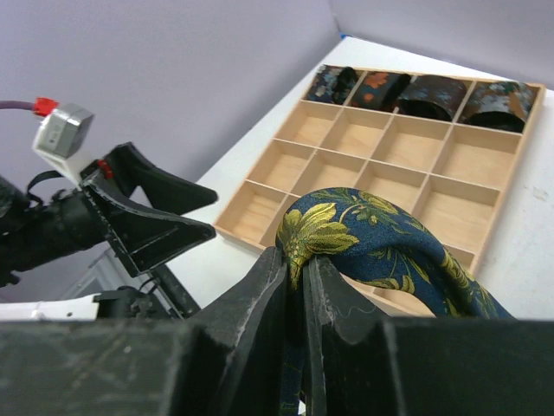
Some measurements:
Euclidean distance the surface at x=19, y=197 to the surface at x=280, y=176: 49 cm
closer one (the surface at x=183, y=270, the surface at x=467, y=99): the surface at x=467, y=99
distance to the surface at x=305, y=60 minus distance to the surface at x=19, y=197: 60 cm
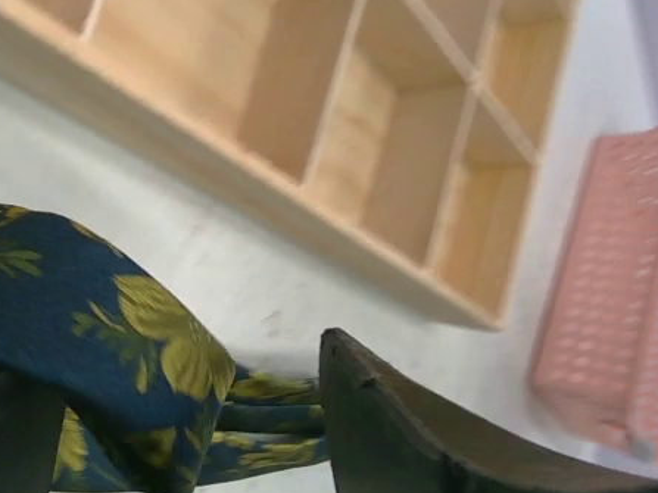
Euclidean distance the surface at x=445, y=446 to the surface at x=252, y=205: 20 cm
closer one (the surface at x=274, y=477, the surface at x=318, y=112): the surface at x=318, y=112
